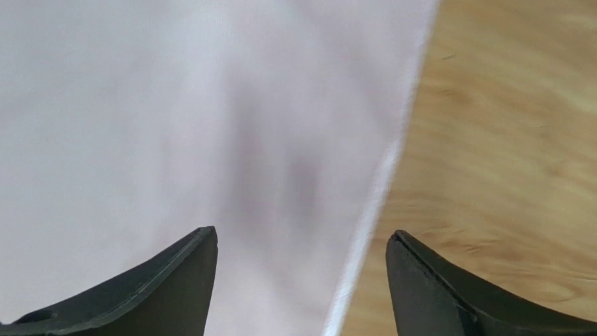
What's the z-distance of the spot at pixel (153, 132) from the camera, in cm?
Approximately 19.6cm.

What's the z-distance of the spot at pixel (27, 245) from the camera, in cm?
Approximately 18.8cm.

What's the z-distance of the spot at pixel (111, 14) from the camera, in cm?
Approximately 18.7cm.

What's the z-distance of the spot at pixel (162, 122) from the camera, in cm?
Approximately 19.6cm.

